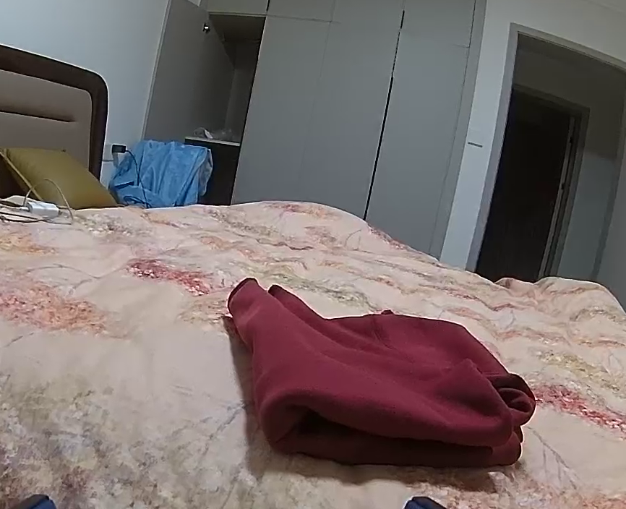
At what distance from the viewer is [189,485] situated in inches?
11.31

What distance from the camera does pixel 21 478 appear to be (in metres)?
0.271

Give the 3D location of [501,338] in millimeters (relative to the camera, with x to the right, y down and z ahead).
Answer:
(324, 130, 872)

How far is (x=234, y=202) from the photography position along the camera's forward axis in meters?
3.363

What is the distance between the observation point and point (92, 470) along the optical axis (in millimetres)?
284

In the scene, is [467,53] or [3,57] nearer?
[3,57]

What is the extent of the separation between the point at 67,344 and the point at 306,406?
8.23 inches

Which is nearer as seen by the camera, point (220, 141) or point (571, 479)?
point (571, 479)

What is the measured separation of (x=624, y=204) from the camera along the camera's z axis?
109.82 inches

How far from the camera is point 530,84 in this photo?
4006 millimetres

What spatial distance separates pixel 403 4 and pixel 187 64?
141.8 cm

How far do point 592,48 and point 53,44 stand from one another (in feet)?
9.804

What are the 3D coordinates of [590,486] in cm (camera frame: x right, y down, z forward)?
(24.2, 17.6, 37.7)

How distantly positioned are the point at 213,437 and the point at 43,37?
2359 mm

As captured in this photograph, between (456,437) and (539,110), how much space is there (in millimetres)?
4687

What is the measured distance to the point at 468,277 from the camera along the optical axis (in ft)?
5.434

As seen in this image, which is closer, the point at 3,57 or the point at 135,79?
the point at 3,57

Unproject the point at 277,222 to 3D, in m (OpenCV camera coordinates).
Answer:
(-0.115, -0.106, 1.770)

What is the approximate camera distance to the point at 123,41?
264.4cm

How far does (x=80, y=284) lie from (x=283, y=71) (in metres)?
2.893

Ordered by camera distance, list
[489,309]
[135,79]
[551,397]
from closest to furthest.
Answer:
[551,397] < [489,309] < [135,79]

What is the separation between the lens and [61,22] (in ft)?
7.103

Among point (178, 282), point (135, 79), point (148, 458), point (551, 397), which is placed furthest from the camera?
point (135, 79)
